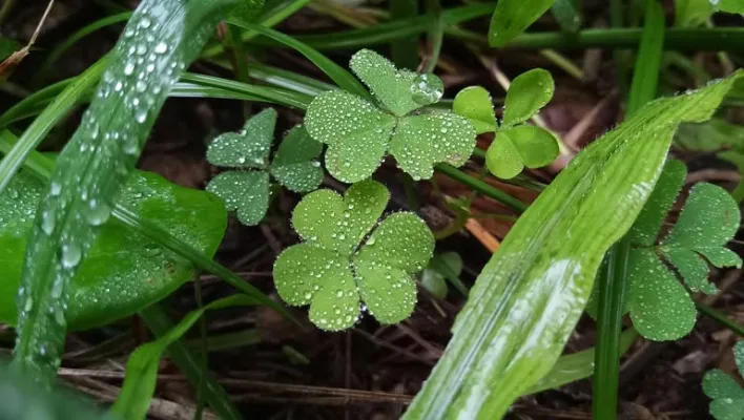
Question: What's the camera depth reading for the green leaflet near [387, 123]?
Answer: Around 14.1 centimeters

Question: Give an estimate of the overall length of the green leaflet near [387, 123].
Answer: Around 2.2 centimeters

